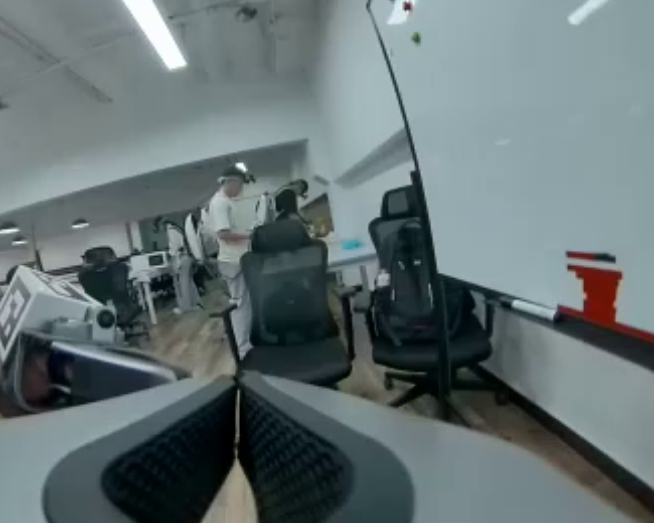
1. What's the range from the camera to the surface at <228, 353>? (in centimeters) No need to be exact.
Approximately 268 cm
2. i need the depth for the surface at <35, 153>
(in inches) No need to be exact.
Approximately 111 in
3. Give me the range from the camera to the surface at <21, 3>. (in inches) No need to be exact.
Approximately 43 in
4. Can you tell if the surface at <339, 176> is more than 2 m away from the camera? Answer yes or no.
Yes
